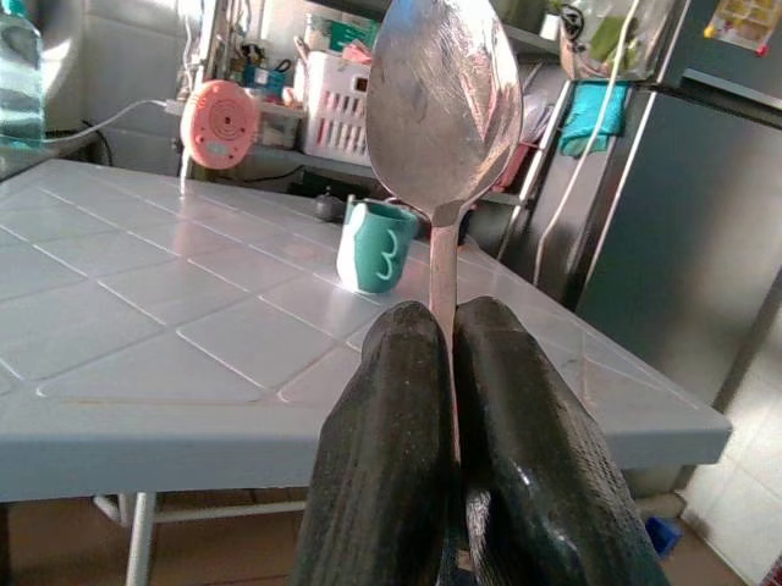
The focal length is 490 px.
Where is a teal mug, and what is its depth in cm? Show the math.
Location: (379, 232)
Endpoints: (341, 241), (407, 254)
Span in the image = √((407 - 341)² + (254 - 241)²) = 67 px
True span ≈ 7.7 cm
Depth = focal length · true span / span in the image = 490 · 7.7 / 67 = 56.3 cm
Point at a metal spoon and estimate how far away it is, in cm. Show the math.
Location: (444, 100)
Endpoints: (376, 174), (500, 174)
Span in the image = 500 - 376 = 124 px
True span ≈ 3.2 cm
Depth = focal length · true span / span in the image = 490 · 3.2 / 124 = 12.6 cm
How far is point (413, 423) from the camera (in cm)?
6.1
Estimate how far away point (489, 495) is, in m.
0.060
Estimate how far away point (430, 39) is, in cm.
12.3
